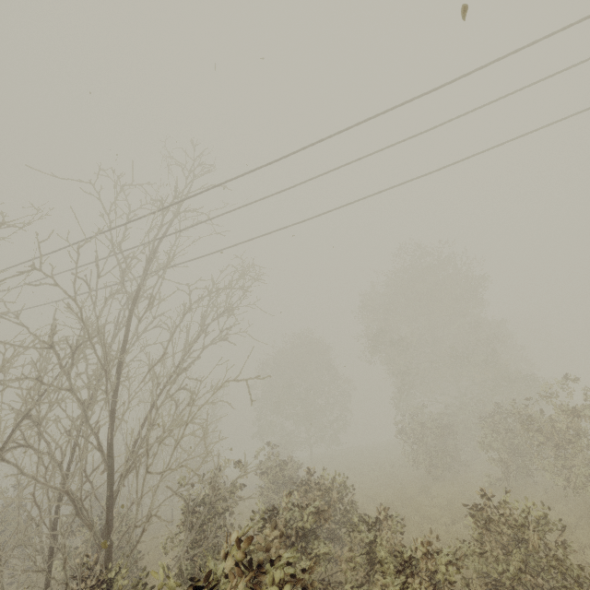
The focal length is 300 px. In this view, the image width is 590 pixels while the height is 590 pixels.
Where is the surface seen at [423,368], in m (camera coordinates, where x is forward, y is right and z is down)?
(23.72, 10.34, 5.89)

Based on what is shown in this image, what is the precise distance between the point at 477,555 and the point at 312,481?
452 cm

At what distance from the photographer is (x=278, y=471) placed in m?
13.1

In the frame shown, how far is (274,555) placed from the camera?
13.5 ft

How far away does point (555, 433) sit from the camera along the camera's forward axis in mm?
10250

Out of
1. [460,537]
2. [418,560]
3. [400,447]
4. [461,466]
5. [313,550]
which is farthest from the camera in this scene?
[400,447]

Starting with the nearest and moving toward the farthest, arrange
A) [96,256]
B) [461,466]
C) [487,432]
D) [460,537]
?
[96,256]
[460,537]
[487,432]
[461,466]

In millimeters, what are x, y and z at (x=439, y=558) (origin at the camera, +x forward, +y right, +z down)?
(4770, 2333, 4255)

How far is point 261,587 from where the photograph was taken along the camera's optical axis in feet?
12.4

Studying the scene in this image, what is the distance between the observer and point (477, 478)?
626 inches

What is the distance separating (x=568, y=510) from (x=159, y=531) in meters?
20.2

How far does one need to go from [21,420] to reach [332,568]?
8949 millimetres

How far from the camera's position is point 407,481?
1719 centimetres

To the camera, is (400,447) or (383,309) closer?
(383,309)

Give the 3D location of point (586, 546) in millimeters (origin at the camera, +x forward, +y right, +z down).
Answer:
(8070, 7982, 6872)

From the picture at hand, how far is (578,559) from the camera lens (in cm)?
745

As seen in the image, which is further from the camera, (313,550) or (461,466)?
(461,466)

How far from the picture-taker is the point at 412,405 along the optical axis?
92.5 ft

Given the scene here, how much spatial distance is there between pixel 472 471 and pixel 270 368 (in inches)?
885

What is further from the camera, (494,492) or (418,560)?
(494,492)
